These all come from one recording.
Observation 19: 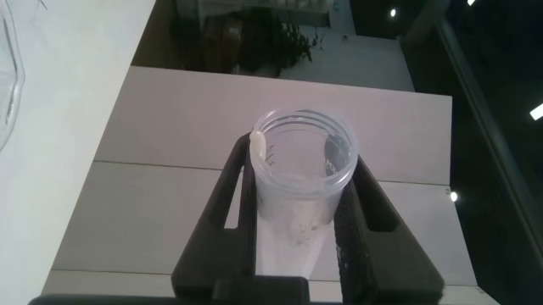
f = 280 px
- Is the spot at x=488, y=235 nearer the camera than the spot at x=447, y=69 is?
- yes
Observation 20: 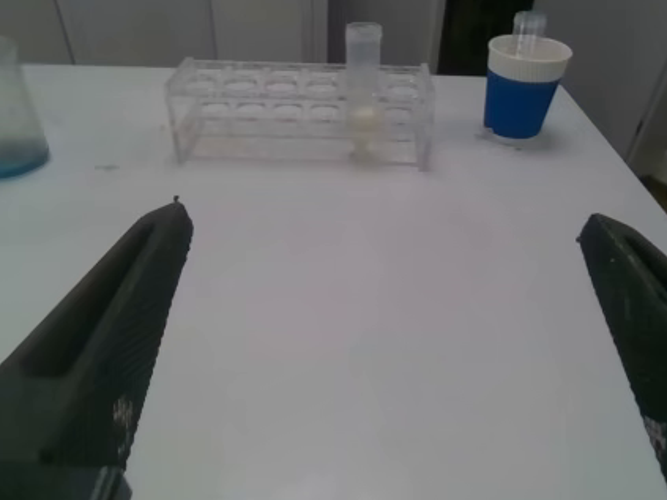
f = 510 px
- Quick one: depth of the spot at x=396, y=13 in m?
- Close to 1.20 m.
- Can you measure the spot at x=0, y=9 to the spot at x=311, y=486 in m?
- About 1.52 m apart.
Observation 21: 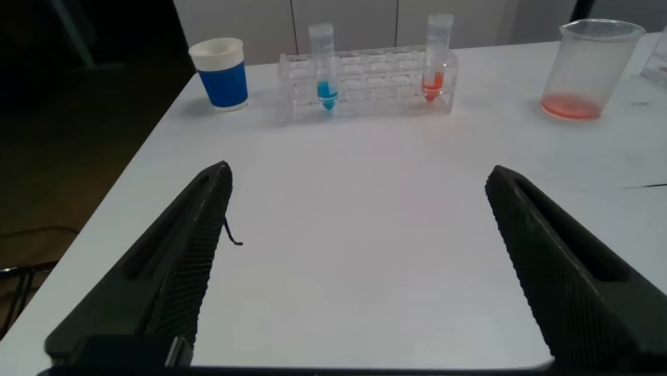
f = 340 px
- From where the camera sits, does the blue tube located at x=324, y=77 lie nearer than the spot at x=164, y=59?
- yes
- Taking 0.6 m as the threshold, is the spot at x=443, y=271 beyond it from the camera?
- no
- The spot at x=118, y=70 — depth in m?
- Looks like 2.92 m.
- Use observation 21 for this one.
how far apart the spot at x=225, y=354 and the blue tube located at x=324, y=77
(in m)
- I'd say 0.35 m.
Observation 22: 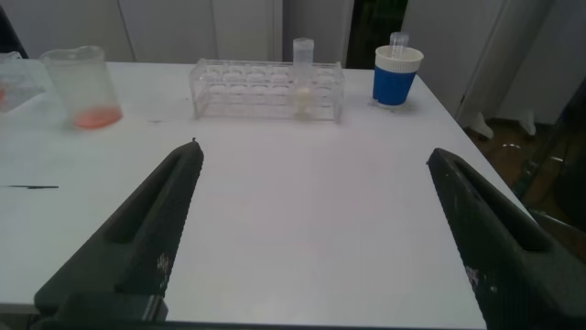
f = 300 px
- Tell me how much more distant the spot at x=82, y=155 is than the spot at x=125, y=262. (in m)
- 0.34 m farther.
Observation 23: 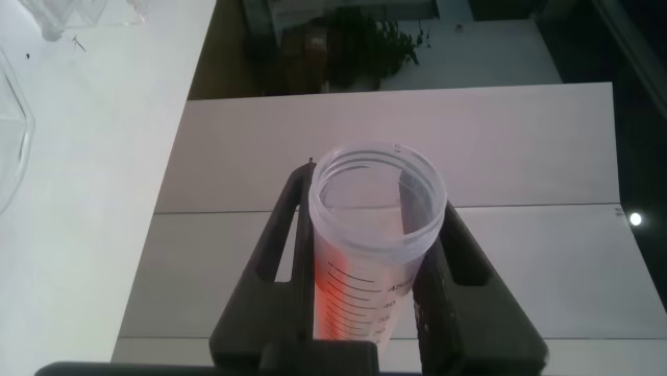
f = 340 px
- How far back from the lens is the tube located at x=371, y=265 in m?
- The camera is 0.09 m from the tube located at x=371, y=265.
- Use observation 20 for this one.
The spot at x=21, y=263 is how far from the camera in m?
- It's roughly 0.38 m from the lens.
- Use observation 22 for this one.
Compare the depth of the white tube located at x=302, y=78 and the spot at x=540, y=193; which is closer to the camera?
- That would be the white tube located at x=302, y=78.
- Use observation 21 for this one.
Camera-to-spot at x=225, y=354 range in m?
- It's roughly 0.24 m from the lens.
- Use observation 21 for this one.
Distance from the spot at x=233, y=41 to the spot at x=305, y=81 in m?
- Around 0.14 m.
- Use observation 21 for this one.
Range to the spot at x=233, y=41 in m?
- Close to 0.51 m.
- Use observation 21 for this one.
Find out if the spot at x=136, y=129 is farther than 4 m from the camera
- no
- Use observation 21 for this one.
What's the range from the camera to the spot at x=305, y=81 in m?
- It's 0.46 m away.
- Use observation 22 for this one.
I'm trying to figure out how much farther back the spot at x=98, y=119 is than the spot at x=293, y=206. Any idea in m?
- I'd say 0.11 m.
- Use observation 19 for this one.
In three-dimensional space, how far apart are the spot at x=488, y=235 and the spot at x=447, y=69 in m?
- Estimated: 2.02 m.
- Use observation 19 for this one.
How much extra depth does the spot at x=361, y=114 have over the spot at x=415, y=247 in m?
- My estimate is 1.16 m.
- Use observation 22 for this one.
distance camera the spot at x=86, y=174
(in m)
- Its depth is about 0.38 m.
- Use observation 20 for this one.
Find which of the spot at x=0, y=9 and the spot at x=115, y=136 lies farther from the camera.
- The spot at x=0, y=9, I'd say.
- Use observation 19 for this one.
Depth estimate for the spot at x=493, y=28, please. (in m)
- Estimated at 3.10 m.
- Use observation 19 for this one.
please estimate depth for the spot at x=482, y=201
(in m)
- Close to 2.95 m.
